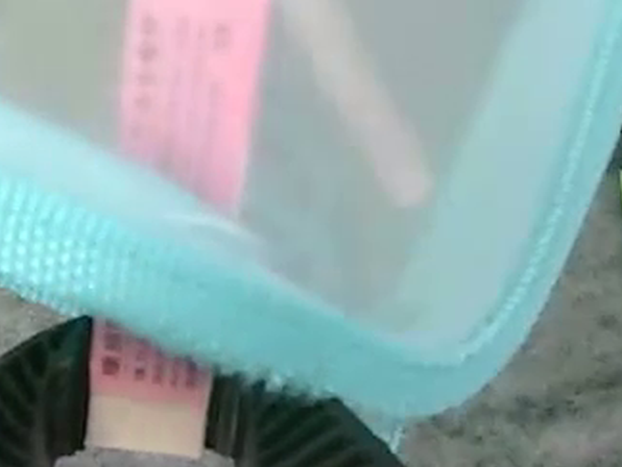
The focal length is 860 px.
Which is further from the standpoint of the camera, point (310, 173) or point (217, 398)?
point (310, 173)

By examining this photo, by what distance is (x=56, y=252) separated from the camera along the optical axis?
0.11 m

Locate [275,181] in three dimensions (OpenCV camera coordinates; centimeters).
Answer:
(-0.8, -1.2, 20.3)

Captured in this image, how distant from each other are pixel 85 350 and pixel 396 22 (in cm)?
11.5

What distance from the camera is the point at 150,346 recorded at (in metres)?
0.12

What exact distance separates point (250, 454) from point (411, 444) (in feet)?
0.51

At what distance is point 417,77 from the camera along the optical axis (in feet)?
0.67

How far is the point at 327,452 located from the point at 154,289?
2.9 centimetres

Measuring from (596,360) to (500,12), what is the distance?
101mm

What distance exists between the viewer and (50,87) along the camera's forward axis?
18.6 centimetres

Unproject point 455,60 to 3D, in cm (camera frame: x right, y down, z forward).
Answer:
(3.3, -4.0, 20.5)

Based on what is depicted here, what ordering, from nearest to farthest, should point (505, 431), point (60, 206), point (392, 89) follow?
1. point (60, 206)
2. point (392, 89)
3. point (505, 431)

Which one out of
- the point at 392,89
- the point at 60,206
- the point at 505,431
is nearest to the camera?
the point at 60,206

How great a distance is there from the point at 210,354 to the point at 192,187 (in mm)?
22

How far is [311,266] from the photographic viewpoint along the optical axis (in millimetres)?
214

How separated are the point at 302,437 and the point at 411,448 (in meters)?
0.15

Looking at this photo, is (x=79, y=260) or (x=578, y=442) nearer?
(x=79, y=260)

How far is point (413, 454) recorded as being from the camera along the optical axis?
0.840ft

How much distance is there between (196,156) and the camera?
0.11 meters

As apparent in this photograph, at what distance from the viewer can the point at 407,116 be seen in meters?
0.20

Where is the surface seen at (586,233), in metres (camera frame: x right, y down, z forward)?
(0.070, 0.000, 0.232)

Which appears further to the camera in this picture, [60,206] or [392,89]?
[392,89]

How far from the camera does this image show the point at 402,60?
202mm
